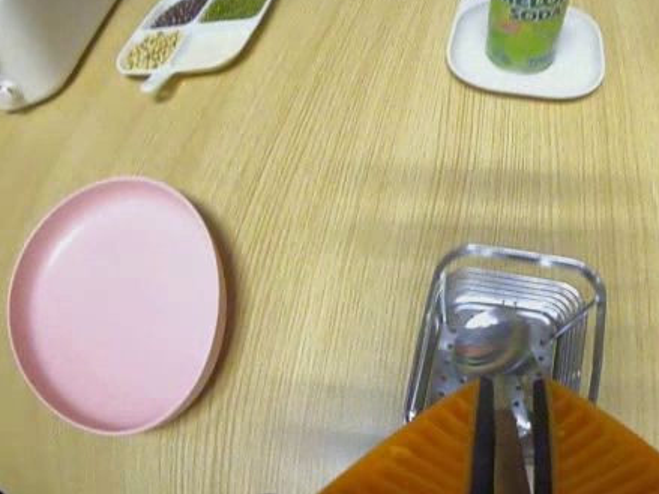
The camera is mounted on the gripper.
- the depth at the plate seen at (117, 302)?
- Approx. 34.5 centimetres.
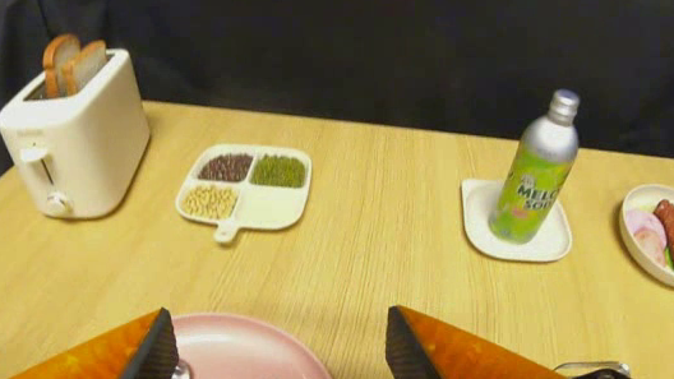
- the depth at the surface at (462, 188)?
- Approx. 54.7 centimetres.
